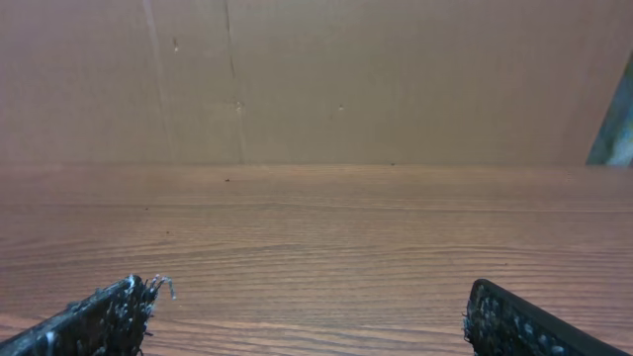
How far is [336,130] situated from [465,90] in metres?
0.239

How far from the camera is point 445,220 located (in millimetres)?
451

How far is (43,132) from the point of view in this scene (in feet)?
2.124

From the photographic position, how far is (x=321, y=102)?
59.2 cm

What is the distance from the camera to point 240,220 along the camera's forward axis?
463 millimetres

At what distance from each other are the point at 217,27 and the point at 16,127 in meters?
0.474

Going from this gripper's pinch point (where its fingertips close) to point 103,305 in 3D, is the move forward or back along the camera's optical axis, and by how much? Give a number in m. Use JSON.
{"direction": "back", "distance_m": 0.022}

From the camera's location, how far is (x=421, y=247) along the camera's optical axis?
0.398m

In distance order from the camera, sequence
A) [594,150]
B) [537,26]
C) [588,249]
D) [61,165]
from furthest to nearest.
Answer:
[61,165]
[594,150]
[537,26]
[588,249]

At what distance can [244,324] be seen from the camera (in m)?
0.302

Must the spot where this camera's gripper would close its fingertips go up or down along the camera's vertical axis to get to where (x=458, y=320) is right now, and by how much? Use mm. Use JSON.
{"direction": "down", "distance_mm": 102}

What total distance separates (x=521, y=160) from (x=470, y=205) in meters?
0.224

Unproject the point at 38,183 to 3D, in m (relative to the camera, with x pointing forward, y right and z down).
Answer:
(0.589, -0.511, 0.013)

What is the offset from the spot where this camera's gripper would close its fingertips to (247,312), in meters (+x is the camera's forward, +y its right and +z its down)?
(0.220, -0.065, 0.100)

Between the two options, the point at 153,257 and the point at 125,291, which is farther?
the point at 153,257

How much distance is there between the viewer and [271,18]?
0.538 metres

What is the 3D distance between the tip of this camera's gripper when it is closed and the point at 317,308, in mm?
243

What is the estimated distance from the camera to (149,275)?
1.200 feet

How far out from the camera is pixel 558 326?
0.217 ft

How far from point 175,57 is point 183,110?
0.311ft

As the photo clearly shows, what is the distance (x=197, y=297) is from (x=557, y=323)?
1.093 ft

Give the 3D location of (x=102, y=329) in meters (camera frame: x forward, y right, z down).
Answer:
(0.073, -0.048, 0.035)

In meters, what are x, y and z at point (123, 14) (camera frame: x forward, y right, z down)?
(0.548, -0.329, -0.279)

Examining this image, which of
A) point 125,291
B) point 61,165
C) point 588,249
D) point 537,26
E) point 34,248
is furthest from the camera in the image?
point 61,165

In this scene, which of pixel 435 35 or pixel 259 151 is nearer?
pixel 435 35

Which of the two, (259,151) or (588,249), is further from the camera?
(259,151)

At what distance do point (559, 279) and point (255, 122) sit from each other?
51.1 centimetres
